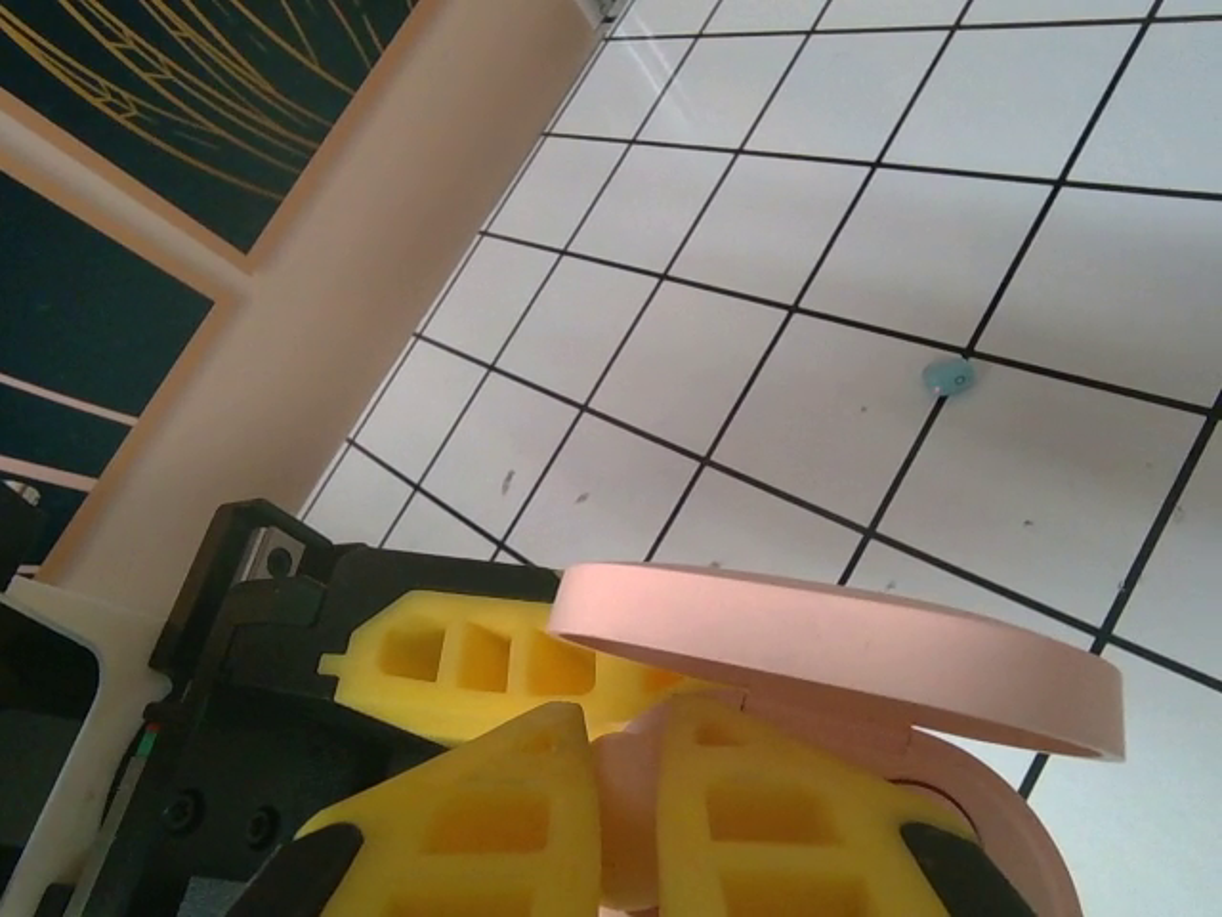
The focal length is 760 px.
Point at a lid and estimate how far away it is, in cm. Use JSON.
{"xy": [842, 642], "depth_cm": 6.4}
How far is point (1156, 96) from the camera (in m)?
0.362
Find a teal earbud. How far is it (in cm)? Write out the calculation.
Pixel: (948, 377)
Edge pixels: (923, 376), (976, 376)
Apparent size = 976 - 923 = 53 px
Physical size ≈ 2.3 cm
Distance = focal length · physical size / apparent size = 760 · 2.3 / 53 = 33.0 cm
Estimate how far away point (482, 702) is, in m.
0.119
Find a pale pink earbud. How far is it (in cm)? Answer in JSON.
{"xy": [632, 812], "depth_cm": 7.6}
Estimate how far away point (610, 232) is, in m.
0.535
